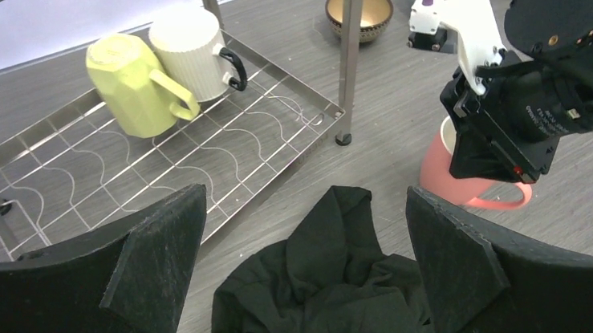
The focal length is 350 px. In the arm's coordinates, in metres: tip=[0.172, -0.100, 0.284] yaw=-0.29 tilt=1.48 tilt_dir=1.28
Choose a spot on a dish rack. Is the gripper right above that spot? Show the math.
Dish rack: pixel (74, 175)
Going straight down, the gripper lands at: (313, 294)
Gap right in the picture ≈ -0.299 m
Gap up in the picture ≈ 0.149 m
Picture right, in the arm's axes = (cos(yaw), sin(yaw)) = (cos(-0.29), sin(-0.29)) = (0.958, -0.286)
Picture up, in the arm's axes = (-sin(yaw), cos(yaw)) = (0.286, 0.958)
Move = gap right × picture right + gap up × picture up = -0.299 × (0.958, -0.286) + 0.149 × (0.286, 0.958) = (-0.244, 0.228) m
Goal = tip + move = (0.172, -0.100) + (-0.244, 0.228) = (-0.072, 0.128) m
Distance to move = √((-0.244)² + 0.228²) = 0.334 m
Lined up (within 0.02 m)? 0.334 ≥ 0.02, so no
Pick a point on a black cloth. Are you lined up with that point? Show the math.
Black cloth: pixel (267, 304)
Going straight down, the gripper lands at: (313, 294)
Gap right in the picture ≈ -0.039 m
Gap up in the picture ≈ -0.010 m
Picture right, in the arm's axes = (cos(yaw), sin(yaw)) = (cos(-0.29), sin(-0.29)) = (0.958, -0.286)
Picture up, in the arm's axes = (-sin(yaw), cos(yaw)) = (0.286, 0.958)
Move = gap right × picture right + gap up × picture up = -0.039 × (0.958, -0.286) + (-0.010) × (0.286, 0.958) = (-0.040, 0.002) m
Goal = tip + move = (0.172, -0.100) + (-0.040, 0.002) = (0.132, -0.098) m
Distance to move = √((-0.040)² + 0.002²) = 0.040 m
Lined up (within 0.02 m)? 0.040 ≥ 0.02, so no
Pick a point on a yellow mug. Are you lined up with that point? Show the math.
Yellow mug: pixel (142, 95)
Going straight down, the gripper lands at: (313, 294)
Gap right in the picture ≈ -0.196 m
Gap up in the picture ≈ 0.209 m
Picture right, in the arm's axes = (cos(yaw), sin(yaw)) = (cos(-0.29), sin(-0.29)) = (0.958, -0.286)
Picture up, in the arm's axes = (-sin(yaw), cos(yaw)) = (0.286, 0.958)
Move = gap right × picture right + gap up × picture up = -0.196 × (0.958, -0.286) + 0.209 × (0.286, 0.958) = (-0.128, 0.256) m
Goal = tip + move = (0.172, -0.100) + (-0.128, 0.256) = (0.044, 0.156) m
Distance to move = √((-0.128)² + 0.256²) = 0.286 m
Lined up (within 0.02 m)? 0.286 ≥ 0.02, so no
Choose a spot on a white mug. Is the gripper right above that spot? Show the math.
White mug: pixel (196, 58)
Going straight down, the gripper lands at: (313, 294)
Gap right in the picture ≈ -0.139 m
Gap up in the picture ≈ 0.261 m
Picture right, in the arm's axes = (cos(yaw), sin(yaw)) = (cos(-0.29), sin(-0.29)) = (0.958, -0.286)
Picture up, in the arm's axes = (-sin(yaw), cos(yaw)) = (0.286, 0.958)
Move = gap right × picture right + gap up × picture up = -0.139 × (0.958, -0.286) + 0.261 × (0.286, 0.958) = (-0.059, 0.290) m
Goal = tip + move = (0.172, -0.100) + (-0.059, 0.290) = (0.113, 0.190) m
Distance to move = √((-0.059)² + 0.290²) = 0.296 m
Lined up (within 0.02 m)? 0.296 ≥ 0.02, so no
